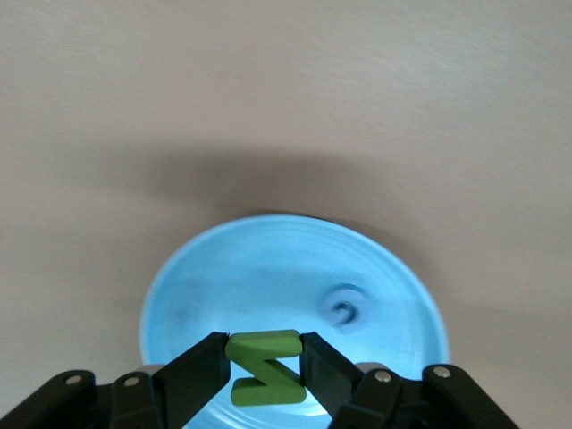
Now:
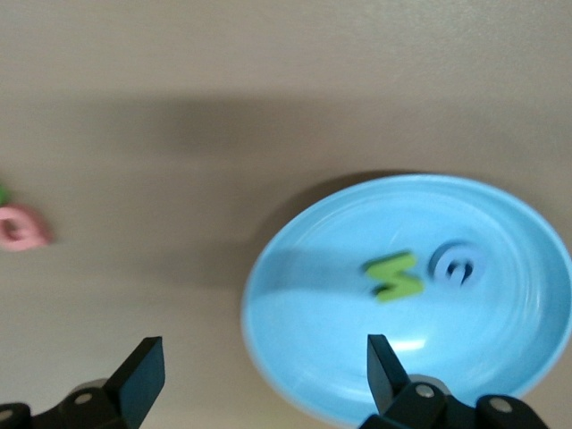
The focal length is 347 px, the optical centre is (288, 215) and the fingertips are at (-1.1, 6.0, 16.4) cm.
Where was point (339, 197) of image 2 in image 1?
[233, 228]
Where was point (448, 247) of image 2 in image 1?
[337, 288]
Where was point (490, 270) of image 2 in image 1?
[375, 314]
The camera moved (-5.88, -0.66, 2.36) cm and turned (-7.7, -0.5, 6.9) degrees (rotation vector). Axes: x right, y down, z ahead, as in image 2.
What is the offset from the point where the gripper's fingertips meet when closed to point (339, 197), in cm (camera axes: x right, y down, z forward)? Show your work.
In image 1: (233, 228)
Lens distortion: small
Corrected for the turn = (233, 228) rotated by (7.7, 0.5, -6.9) degrees = (235, 188)
Shift in x = 235 - 339 = -104 px
Pixels from centre = 235 - 288 = -53 px
Depth = (focal length * move right - pixels from centre * move ahead) / shift = (347 * (-5.88) - (-53) * 2.36) / (-104) = (-2040.36 - (-125.08)) / (-104) = -1915.28 / (-104) = 18.4 cm
Right of the camera = (x - centre x) * depth / focal length = (339 - 288) * 18.4 / 347 = 2.7 cm
Down from the camera = (y - centre y) * depth / focal length = (197 - 215) * 18.4 / 347 = -1.0 cm
From the fingertips = (right, down, depth) - fingertips = (2.7, -1.0, 18.4) - (-1.1, 6.0, 16.4) = (3.8, -7.0, 2.0) cm
If I closed now, would that point be between the fingertips? no
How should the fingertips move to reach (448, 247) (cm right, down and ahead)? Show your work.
In image 1: (337, 288)
Lens distortion: small
Corrected for the turn = (337, 288) rotated by (7.7, 0.5, -6.9) degrees = (345, 234)
Shift in x = 345 - 448 = -103 px
Pixels from centre = 345 - 288 = 57 px
Depth = (focal length * move right - pixels from centre * move ahead) / shift = (347 * (-5.88) - 57 * 2.36) / (-103) = (-2040.36 - 134.52) / (-103) = -2174.88 / (-103) = 21.1 cm
Right of the camera = (x - centre x) * depth / focal length = (448 - 288) * 21.1 / 347 = 9.7 cm
Down from the camera = (y - centre y) * depth / focal length = (247 - 215) * 21.1 / 347 = 1.9 cm
From the fingertips = (right, down, depth) - fingertips = (9.7, 1.9, 21.1) - (-1.1, 6.0, 16.4) = (10.8, -4.1, 4.7) cm
If I closed now, would that point be between the fingertips? no
